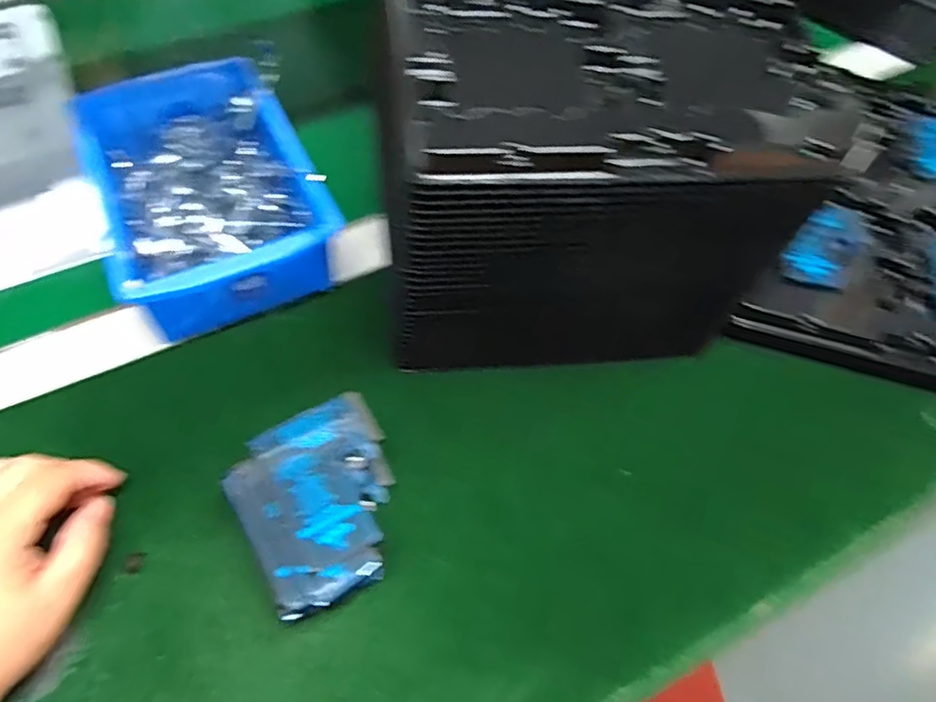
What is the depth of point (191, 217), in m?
0.402
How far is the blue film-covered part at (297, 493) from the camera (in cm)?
32.0
